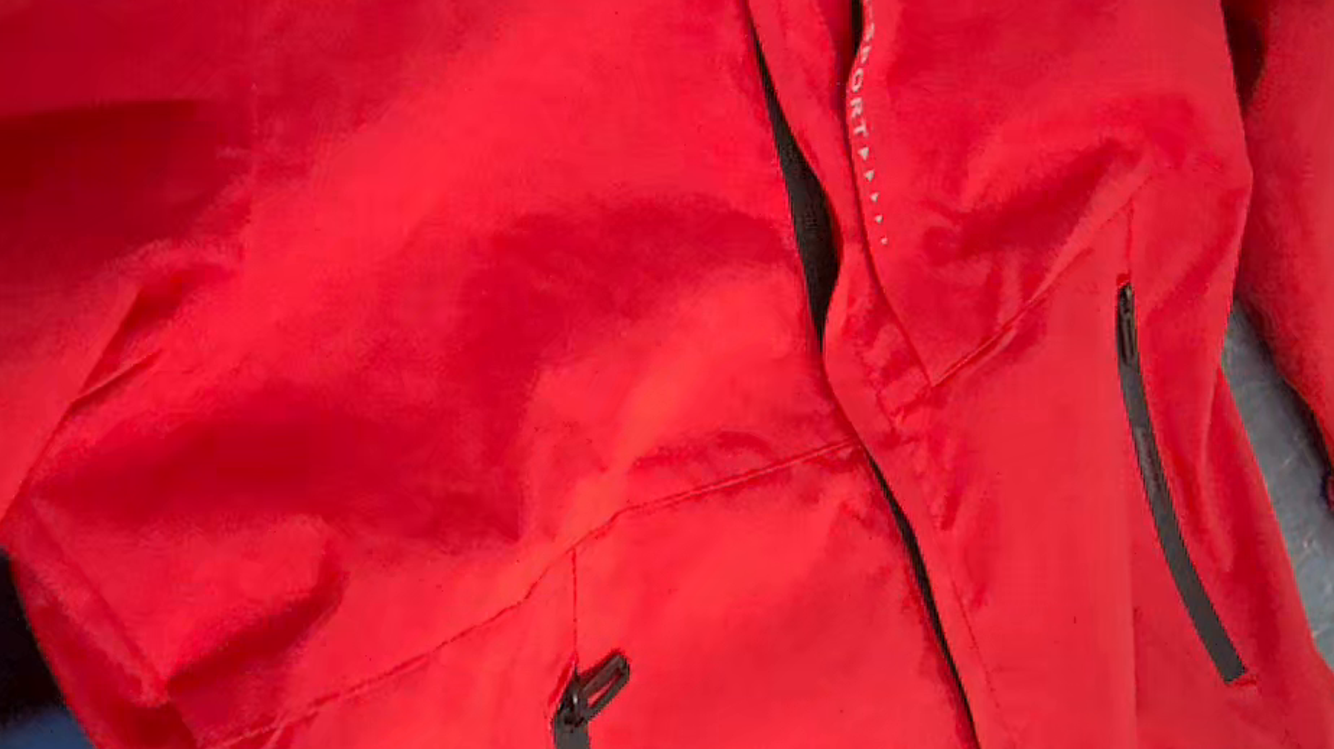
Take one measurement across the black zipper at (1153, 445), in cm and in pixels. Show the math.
Physical size ≈ 16.9 cm
Endpoints: (1116, 318), (1224, 682)
Apparent size = √((1224 − 1116)² + (682 − 318)²) = 380 px
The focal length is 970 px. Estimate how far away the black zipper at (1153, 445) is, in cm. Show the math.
Depth = focal length × physical size ÷ apparent size = 970 × 16.9 ÷ 380 = 43.1 cm
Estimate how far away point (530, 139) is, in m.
0.282
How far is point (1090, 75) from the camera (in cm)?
38.0
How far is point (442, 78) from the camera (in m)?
0.243
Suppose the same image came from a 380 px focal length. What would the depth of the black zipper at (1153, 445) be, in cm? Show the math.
Depth = focal length × physical size ÷ apparent size = 380 × 16.9 ÷ 380 = 16.9 cm
